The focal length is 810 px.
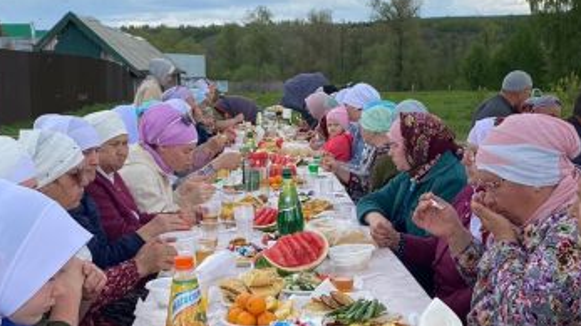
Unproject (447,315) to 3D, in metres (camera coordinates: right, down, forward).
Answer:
(0.41, 0.40, 2.09)

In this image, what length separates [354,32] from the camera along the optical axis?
6493cm

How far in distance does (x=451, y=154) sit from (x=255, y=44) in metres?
65.2

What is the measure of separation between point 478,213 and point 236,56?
6860 centimetres

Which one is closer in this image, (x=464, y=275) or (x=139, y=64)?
(x=464, y=275)

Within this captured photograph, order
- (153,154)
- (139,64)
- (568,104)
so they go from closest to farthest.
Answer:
1. (153,154)
2. (568,104)
3. (139,64)

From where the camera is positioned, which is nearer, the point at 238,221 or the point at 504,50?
the point at 238,221

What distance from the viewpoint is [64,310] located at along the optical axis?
2.58 metres

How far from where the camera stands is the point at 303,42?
219 ft

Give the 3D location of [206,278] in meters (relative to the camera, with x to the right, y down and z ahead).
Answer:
(-0.34, 0.47, 3.22)

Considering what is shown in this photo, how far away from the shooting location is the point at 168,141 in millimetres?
5430

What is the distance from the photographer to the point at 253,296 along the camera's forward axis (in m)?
2.77

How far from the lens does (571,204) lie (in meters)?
2.77

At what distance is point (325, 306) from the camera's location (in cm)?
280

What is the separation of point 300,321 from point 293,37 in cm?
6585

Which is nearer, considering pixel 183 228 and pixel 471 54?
pixel 183 228

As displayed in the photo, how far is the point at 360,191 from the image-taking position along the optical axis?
7286mm

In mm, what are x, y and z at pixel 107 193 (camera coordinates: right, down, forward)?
(-997, 167, 4411)

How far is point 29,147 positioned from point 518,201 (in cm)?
203

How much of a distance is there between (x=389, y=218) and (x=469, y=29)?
258ft

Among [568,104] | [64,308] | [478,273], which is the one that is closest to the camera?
[64,308]

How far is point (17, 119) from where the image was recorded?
70.0ft

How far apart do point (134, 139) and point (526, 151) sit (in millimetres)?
3682
